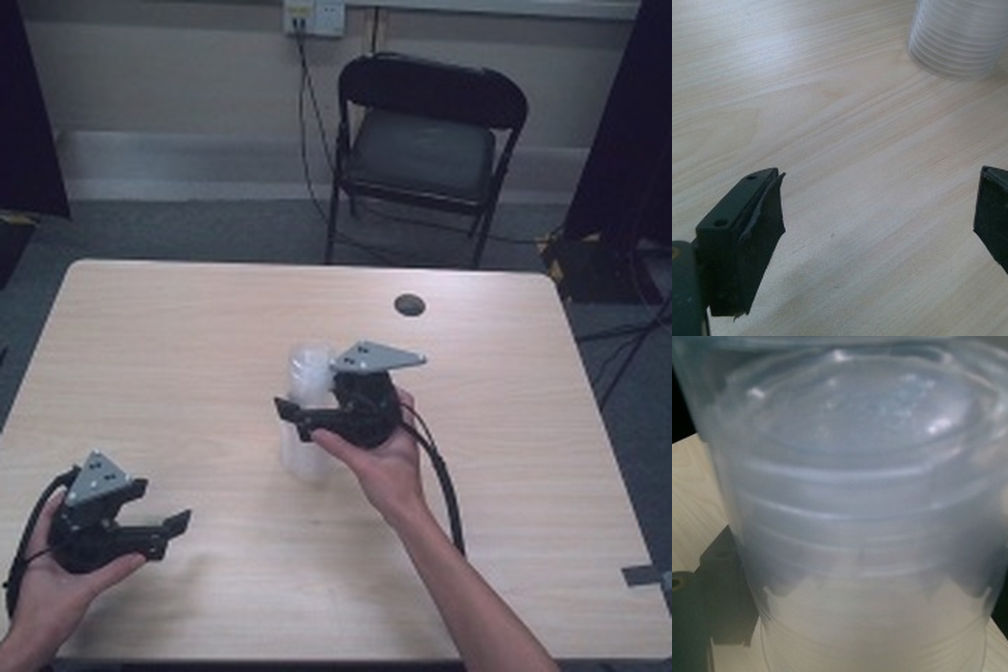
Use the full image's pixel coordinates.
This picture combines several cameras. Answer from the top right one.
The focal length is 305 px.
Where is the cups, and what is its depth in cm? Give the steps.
Position in the image: (966, 34)
Edge pixels: (909, 39), (1007, 39)
Span in pixels = 1007 - 909 = 98 px
Physical span ≈ 6.8 cm
Distance from the camera = focal length * physical span / span in pixels = 305 * 6.8 / 98 = 21.2 cm
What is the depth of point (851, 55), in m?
0.230
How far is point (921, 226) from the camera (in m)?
0.158
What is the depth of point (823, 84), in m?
0.208
